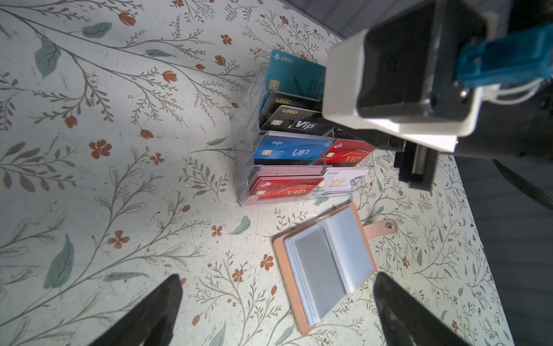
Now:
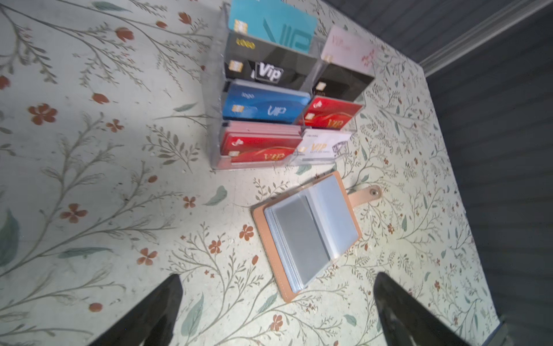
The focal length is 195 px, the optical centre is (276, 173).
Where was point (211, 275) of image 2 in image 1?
[233, 304]
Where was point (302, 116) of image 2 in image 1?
[324, 155]
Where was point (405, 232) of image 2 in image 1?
[420, 267]
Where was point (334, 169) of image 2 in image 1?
[350, 200]
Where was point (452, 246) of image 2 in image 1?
[470, 283]
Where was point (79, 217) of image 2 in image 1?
[122, 243]
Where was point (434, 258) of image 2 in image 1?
[451, 296]
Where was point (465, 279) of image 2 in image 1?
[485, 320]
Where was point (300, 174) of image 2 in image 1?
[318, 204]
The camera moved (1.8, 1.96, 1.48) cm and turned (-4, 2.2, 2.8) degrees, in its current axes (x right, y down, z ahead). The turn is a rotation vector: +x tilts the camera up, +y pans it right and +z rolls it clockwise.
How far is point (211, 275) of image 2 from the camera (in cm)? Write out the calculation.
In image 1: (233, 304)
Lens distortion: small, but non-square pixels can throw off triangulation
Estimated depth: about 19.0 cm
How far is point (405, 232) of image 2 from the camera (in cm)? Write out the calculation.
In image 1: (420, 267)
Lens distortion: small, but non-square pixels can throw off triangulation
Estimated depth: about 37.6 cm
